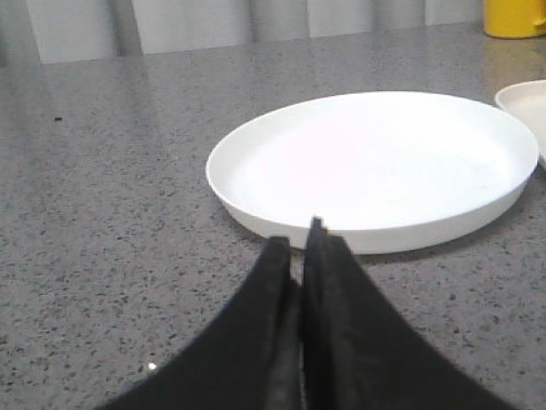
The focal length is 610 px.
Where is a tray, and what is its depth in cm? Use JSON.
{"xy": [400, 170], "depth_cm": 36.4}
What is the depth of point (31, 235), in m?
0.337
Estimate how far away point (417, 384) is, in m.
0.069
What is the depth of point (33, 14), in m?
0.694
